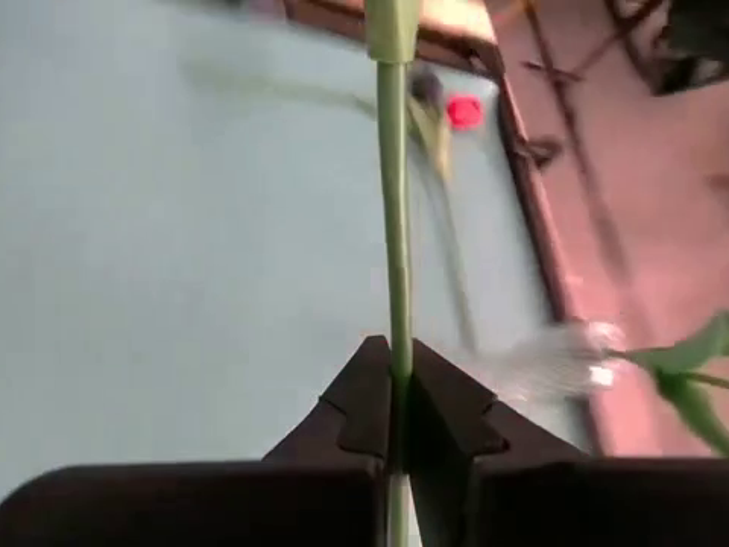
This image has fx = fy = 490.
does the spot at pixel <173, 389> sit further than 50 cm away from the lens
Yes or no? Answer: No.
Of the spot at pixel <637, 385> and the spot at pixel <269, 207>, is the latter farther from the camera? Yes or no? Answer: No.
is the spot at pixel <146, 414> nearer to camera compared to the spot at pixel <599, 186>
Yes or no? Answer: Yes.
ok so the spot at pixel <334, 126> and the spot at pixel <430, 60>, which one is further away from the camera in this shot Answer: The spot at pixel <430, 60>.
What is the distance between the spot at pixel <334, 126> and the spot at pixel <637, 385>, measured point to point? Give it in centimeters. Answer: 172.5 cm.
Please give distance of the spot at pixel <146, 414> from the spot at pixel <173, 389>. Give it in centimeters. Answer: 2.4 cm.
